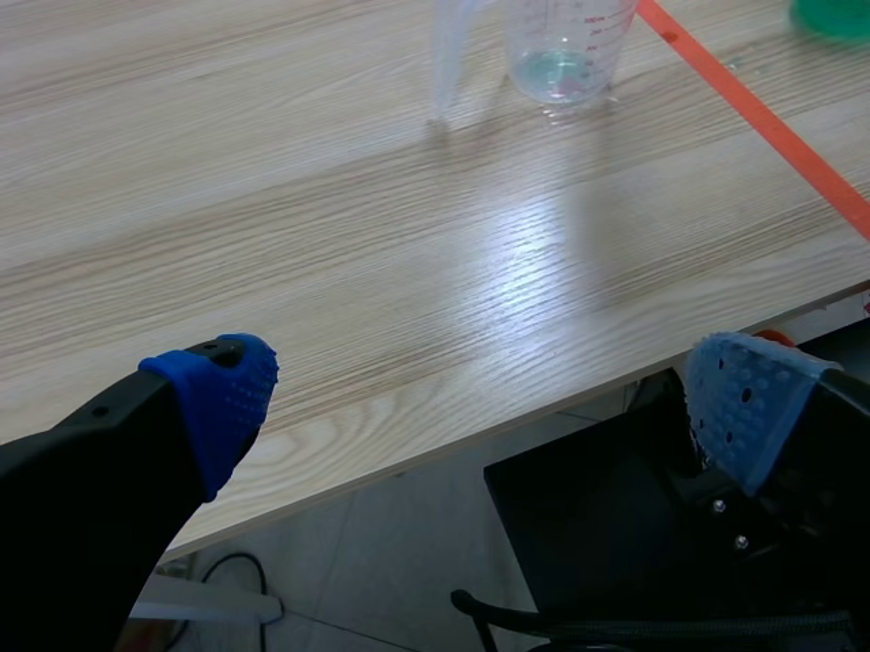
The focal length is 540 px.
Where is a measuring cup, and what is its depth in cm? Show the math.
Location: (563, 41)
Endpoints: (507, 51), (619, 51)
Apparent size = 619 - 507 = 112 px
Physical size: about 6.9 cm
Distance from the camera = focal length * physical size / apparent size = 540 * 6.9 / 112 = 33.3 cm
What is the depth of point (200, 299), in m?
0.303
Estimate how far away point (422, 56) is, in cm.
39.2
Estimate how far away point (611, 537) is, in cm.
43.4
